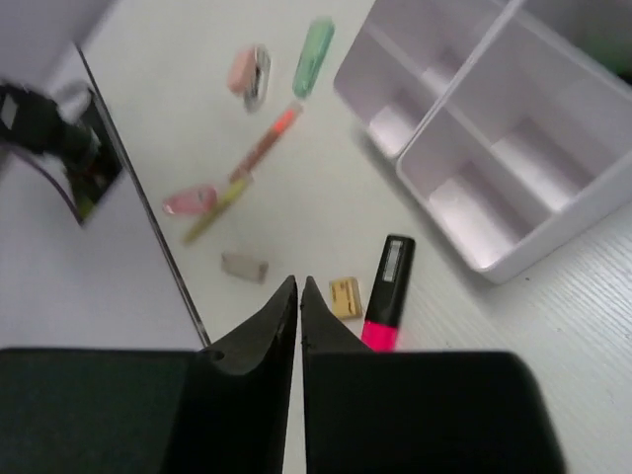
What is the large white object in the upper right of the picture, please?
A white bin with compartments

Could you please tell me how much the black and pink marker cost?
I'm sorry, but the marker's price can't be told from this photo.

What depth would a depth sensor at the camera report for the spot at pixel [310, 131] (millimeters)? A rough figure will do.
400 mm

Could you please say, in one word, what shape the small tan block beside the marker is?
Rectangular

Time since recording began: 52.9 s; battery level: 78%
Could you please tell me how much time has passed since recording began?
52.9 s

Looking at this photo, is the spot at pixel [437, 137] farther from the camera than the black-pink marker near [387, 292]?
No

